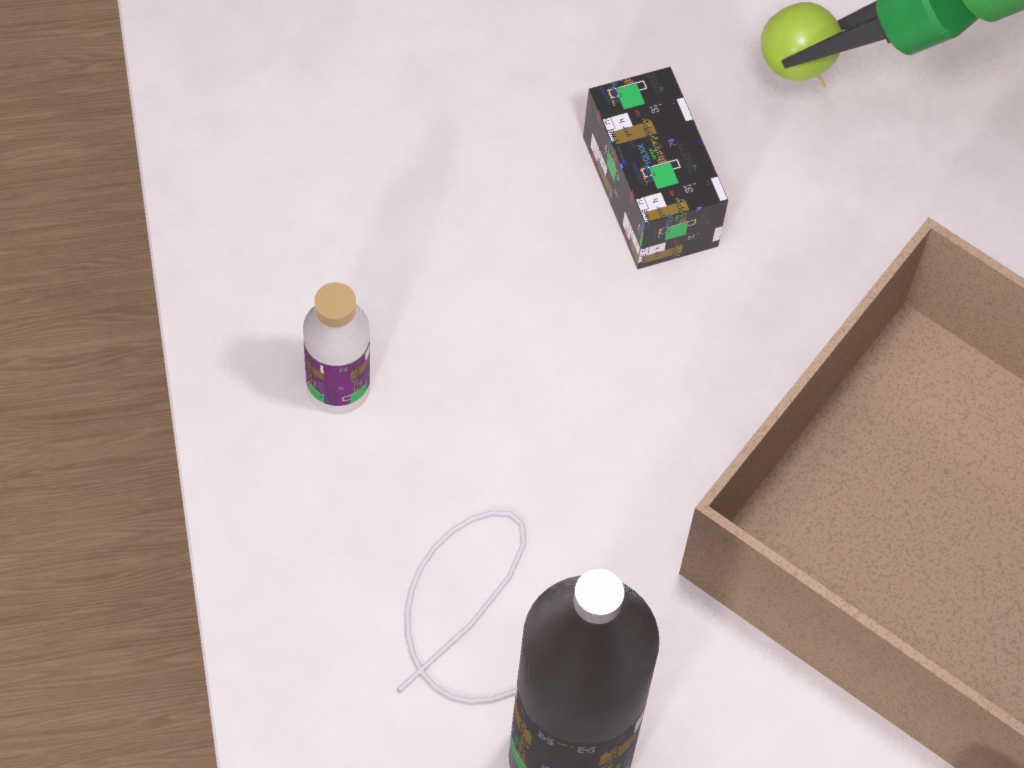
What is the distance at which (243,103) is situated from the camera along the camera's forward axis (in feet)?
7.266

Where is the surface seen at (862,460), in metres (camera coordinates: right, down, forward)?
(0.265, 0.058, 2.092)

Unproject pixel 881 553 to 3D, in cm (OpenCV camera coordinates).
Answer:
(27.5, 12.6, 205.8)

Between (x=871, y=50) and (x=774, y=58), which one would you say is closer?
(x=774, y=58)

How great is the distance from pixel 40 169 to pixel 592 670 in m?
1.564

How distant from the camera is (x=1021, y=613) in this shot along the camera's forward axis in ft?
6.696

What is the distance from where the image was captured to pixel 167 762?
2820 mm

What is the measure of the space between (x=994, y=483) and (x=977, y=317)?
12.7 centimetres

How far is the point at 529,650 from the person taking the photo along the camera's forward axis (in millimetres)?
1762

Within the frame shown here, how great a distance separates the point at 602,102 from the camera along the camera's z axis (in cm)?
214.2

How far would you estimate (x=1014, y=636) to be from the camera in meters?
2.033

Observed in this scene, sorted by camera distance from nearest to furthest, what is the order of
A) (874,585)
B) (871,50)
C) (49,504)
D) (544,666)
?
(544,666), (874,585), (871,50), (49,504)

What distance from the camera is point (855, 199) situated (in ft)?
7.210

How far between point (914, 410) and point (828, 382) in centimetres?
8.6

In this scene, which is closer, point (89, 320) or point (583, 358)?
point (583, 358)

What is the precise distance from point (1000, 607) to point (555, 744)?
39.8 cm

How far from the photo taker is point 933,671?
1.892 meters
